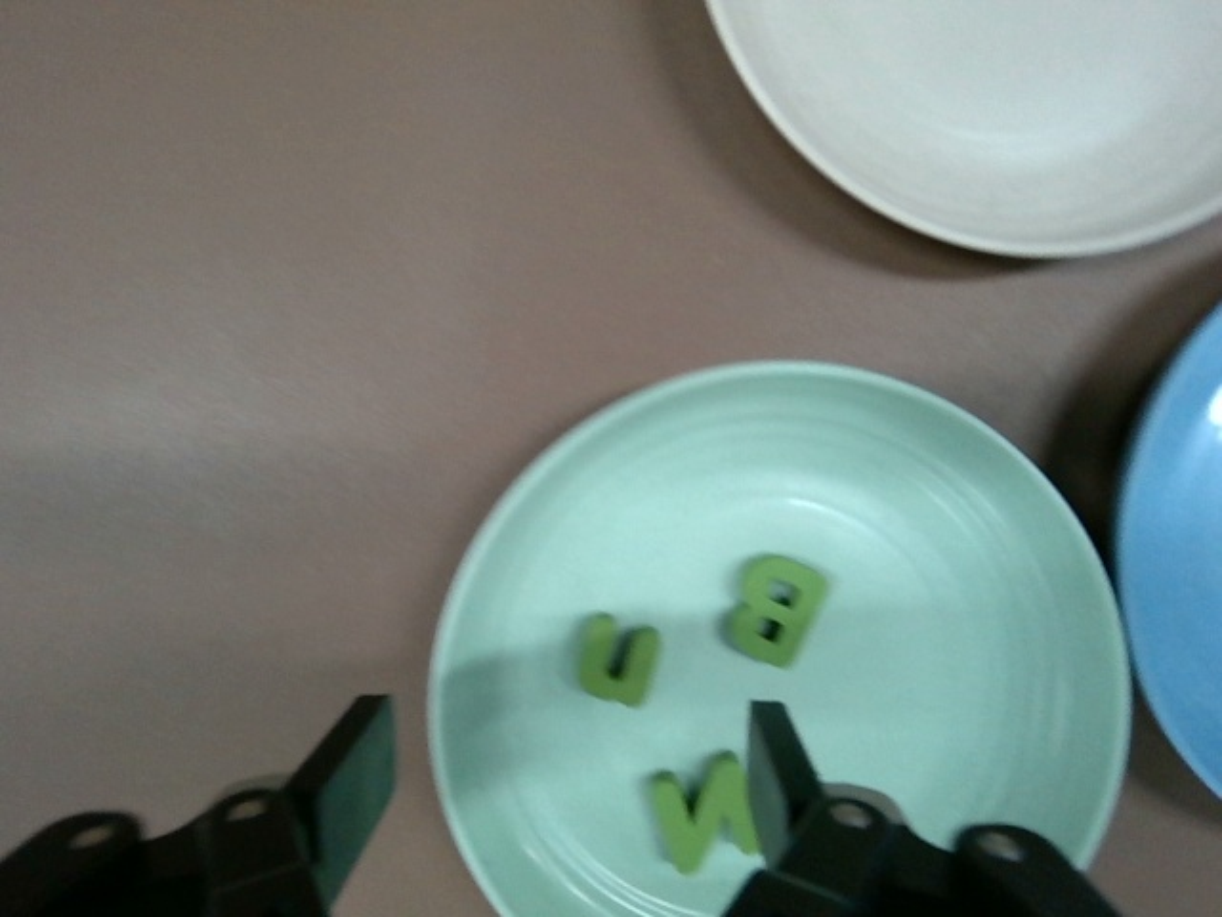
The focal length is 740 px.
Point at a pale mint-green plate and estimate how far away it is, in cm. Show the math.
Pixel: (955, 480)
Opposite edges: (428, 680), (1109, 588)
Apparent span = √((1109 - 428)² + (680 - 588)²) = 687 px
True span ≈ 19.3 cm
Depth = focal length · true span / apparent span = 740 · 19.3 / 687 = 20.8 cm
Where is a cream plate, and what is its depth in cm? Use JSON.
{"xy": [993, 115], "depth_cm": 22.3}
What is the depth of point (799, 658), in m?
0.23
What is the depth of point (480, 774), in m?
0.22
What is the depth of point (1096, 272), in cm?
23.0
